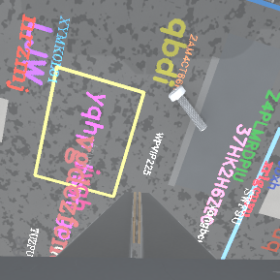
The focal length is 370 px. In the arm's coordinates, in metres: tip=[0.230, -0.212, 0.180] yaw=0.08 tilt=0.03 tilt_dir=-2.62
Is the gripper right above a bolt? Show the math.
Bolt: pixel (187, 107)
Where the gripper would land: (142, 129)
Gap right in the picture ≈ 0.031 m
Gap up in the picture ≈ 0.018 m
Picture right, in the arm's axes = (cos(yaw), sin(yaw)) = (cos(0.08), sin(0.08)) = (0.997, 0.080)
Picture up, in the arm's axes = (-sin(yaw), cos(yaw)) = (-0.080, 0.997)
Move = gap right × picture right + gap up × picture up = 0.031 × (0.997, 0.080) + 0.018 × (-0.080, 0.997) = (0.029, 0.020) m
Target = tip + move = (0.230, -0.212) + (0.029, 0.020) = (0.259, -0.192) m
Length of the move = √(0.029² + 0.020²) = 0.035 m
Lined up (within 0.02 m)? 0.035 ≥ 0.02, so no
